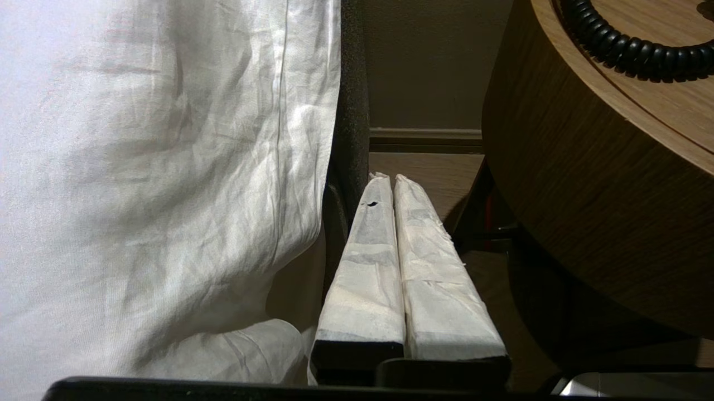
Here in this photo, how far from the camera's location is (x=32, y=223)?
0.409 ft

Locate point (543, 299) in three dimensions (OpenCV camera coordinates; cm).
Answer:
(37.0, 19.0, 72.6)

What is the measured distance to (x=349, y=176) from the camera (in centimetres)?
56.4

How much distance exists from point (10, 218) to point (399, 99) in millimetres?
708

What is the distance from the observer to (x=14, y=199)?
0.12m

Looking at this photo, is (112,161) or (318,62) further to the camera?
(318,62)

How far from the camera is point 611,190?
0.22 meters

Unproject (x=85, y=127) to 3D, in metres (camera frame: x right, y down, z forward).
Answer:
(-0.105, -0.030, 0.137)

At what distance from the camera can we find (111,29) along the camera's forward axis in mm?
147

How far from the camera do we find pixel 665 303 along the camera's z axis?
0.26 meters

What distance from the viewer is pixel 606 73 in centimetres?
21.4

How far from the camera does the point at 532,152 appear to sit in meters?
0.27

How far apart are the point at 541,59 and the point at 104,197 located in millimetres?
256

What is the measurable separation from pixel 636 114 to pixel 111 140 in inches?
10.03

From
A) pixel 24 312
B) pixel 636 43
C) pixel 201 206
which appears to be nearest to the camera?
pixel 24 312

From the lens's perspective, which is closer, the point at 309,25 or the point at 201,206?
the point at 201,206

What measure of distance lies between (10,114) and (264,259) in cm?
11.7

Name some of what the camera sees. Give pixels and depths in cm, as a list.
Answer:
- white bed linen (157,184): 15.5 cm
